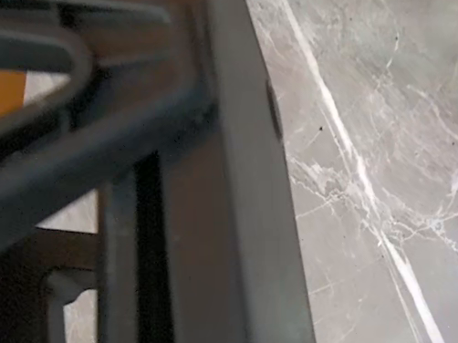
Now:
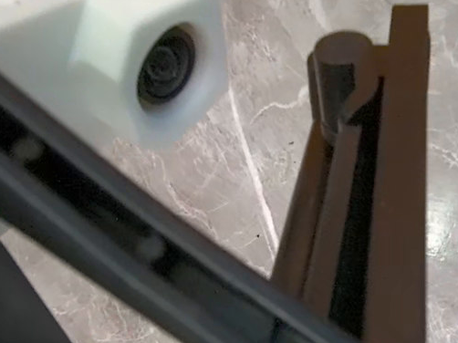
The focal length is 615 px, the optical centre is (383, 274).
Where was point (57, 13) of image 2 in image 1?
moved
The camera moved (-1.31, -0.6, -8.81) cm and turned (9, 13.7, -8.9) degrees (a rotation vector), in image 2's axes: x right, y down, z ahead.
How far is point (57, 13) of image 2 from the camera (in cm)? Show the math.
Match in image 1: it moved, so can't triangulate
Depth ≈ 12.5 cm
